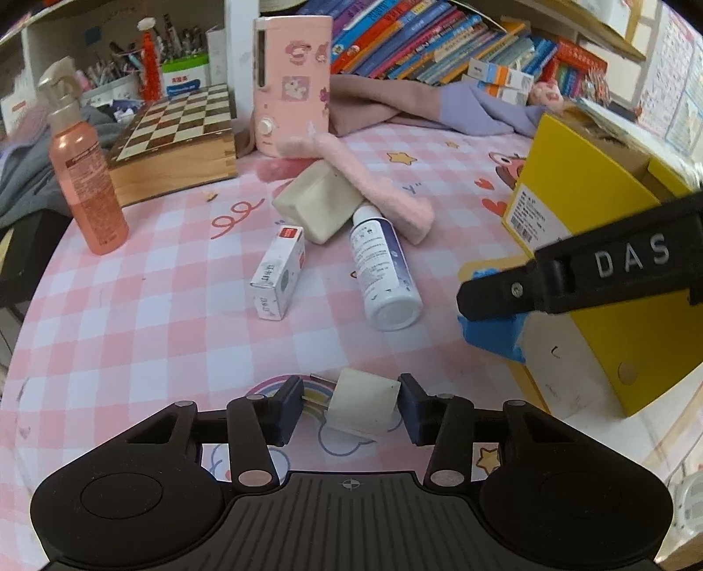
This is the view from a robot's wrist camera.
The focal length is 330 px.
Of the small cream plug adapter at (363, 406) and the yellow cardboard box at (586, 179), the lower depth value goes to the small cream plug adapter.
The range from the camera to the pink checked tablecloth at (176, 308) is 198mm.
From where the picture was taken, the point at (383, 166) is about 340mm away.
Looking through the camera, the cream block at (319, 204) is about 220mm away.
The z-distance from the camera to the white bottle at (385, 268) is 189mm.
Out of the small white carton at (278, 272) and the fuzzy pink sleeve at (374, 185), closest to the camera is the small white carton.
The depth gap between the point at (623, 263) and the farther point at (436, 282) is 177mm.
